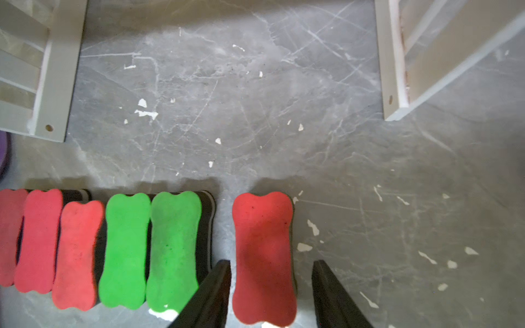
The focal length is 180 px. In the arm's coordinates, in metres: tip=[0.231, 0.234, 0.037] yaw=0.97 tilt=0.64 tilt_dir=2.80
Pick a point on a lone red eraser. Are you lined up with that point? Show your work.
Lone red eraser: pixel (264, 255)
Where the gripper would land if lowered vertically: (273, 261)
Offset right in the picture ≈ -0.005 m
Offset up in the picture ≈ 0.002 m
Picture right, in the arm's axes = (cos(yaw), sin(yaw)) = (cos(0.97), sin(0.97)) = (0.565, 0.825)
Picture up, in the arm's axes = (-sin(yaw), cos(yaw)) = (-0.825, 0.565)
Move = offset right * picture right + offset up * picture up = -0.005 * (0.565, 0.825) + 0.002 * (-0.825, 0.565) = (-0.004, -0.003) m
Goal = tip + move = (0.231, 0.234) + (-0.004, -0.003) = (0.227, 0.231) m
Length of the move = sqrt((-0.004)^2 + (-0.003)^2) = 0.005 m
Lined up (within 0.02 m)? 0.005 < 0.02, so yes
